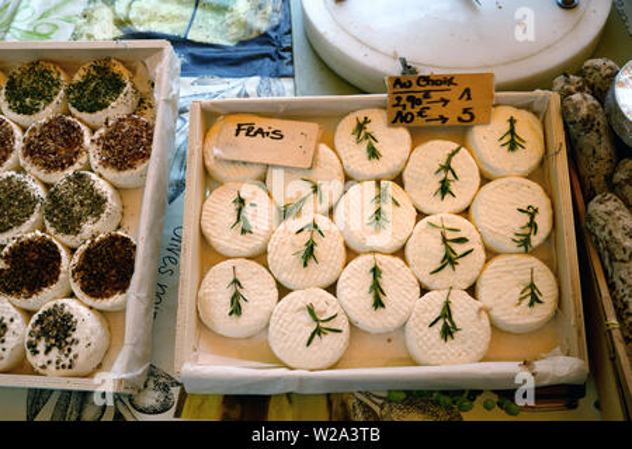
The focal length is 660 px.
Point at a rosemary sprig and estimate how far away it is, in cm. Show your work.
Location: (448, 247)
Opposite edges: (441, 219), (452, 270)
Span in pixels = sqrt((452 - 441)^2 + (270 - 219)^2) = 52 px
Real span: about 5.0 cm
Distance from the camera = focal length * real span / span in pixels = 660 * 5.0 / 52 = 63.5 cm
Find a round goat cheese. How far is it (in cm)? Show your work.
Location: (309, 330)
Opposite edges: (302, 291), (316, 368)
Span in pixels = sqrt((316 - 302)^2 + (368 - 291)^2) = 78 px
Real span: about 7.4 cm
Distance from the camera = focal length * real span / span in pixels = 660 * 7.4 / 78 = 62.6 cm
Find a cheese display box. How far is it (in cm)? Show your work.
Location: (393, 268)
Opposite edges: (183, 265), (576, 271)
Span in pixels = sqrt((576 - 183)^2 + (271 - 265)^2) = 393 px
Real span: about 38.3 cm
Distance from the camera = focal length * real span / span in pixels = 660 * 38.3 / 393 = 64.3 cm
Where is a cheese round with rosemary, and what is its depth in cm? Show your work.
Location: (448, 329)
Opposite edges: (405, 333), (489, 324)
Span in pixels = sqrt((489 - 405)^2 + (333 - 324)^2) = 84 px
Real span: about 8.0 cm
Distance from the camera = focal length * real span / span in pixels = 660 * 8.0 / 84 = 62.9 cm
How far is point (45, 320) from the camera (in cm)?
64.7
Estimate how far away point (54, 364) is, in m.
0.63
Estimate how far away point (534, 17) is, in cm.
79.4
